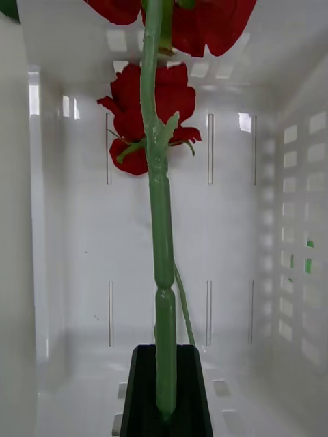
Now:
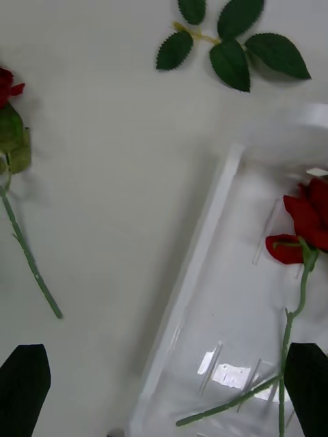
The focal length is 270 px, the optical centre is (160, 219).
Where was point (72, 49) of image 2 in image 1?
out of view
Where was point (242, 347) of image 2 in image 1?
[132, 276]
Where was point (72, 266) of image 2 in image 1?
out of view
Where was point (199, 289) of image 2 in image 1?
[65, 231]
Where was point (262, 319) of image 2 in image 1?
[139, 238]
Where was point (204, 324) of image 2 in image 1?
[85, 266]
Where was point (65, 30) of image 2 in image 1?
out of view
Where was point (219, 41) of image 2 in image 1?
out of view
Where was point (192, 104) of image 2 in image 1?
out of view
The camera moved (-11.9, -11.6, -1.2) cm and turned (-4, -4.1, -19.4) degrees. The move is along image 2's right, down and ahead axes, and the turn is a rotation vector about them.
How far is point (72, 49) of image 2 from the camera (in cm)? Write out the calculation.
In image 1: out of view, so can't triangulate
Depth ≈ 28.8 cm
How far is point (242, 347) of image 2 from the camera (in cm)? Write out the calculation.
In image 1: (132, 276)
Lens distortion: small
Without the rotation = (132, 276) rotated by (4, 4.1, 19.4) degrees = (137, 248)
Disparity in x = 137 - 242 = -105 px
Pixels from centre = 137 - 160 = -23 px
Depth = (focal length × move right - pixels from centre × move ahead) / disparity = (270 × (-11.9) - (-23) × (-1.2)) / (-105) = (-3213 - 27.6) / (-105) = -3240.6 / (-105) = 30.9 cm
